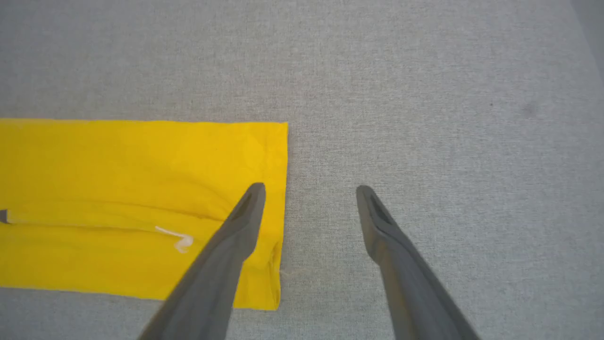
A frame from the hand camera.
Which is the more faraway one, the spot at (315, 226) or the spot at (191, 59)?
the spot at (191, 59)

Which is the more faraway one, the spot at (458, 180) or the spot at (171, 15)?
the spot at (171, 15)

Does the gap between the lens and the spot at (556, 132) exceed 41 cm?
no

how far is the spot at (315, 226) from the spot at (432, 248) in real life
8.8 cm

distance camera the spot at (432, 248)
17.2 cm

How far are the spot at (348, 146) and the spot at (171, 15) from each other?
20.5 cm

quick q: the spot at (348, 146) under 10 cm from the cam?
no

